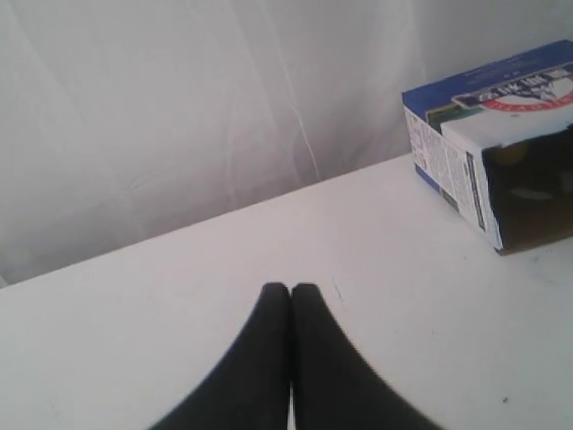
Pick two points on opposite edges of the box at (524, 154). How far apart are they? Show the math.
True size ~ 22.9 cm
Opposite edges: (497, 62), (550, 240)
Apparent size = sqrt((550 - 497)**2 + (240 - 62)**2) = 186 px
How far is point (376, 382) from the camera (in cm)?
7.7
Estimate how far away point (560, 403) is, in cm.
38.2
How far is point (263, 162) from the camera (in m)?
0.761
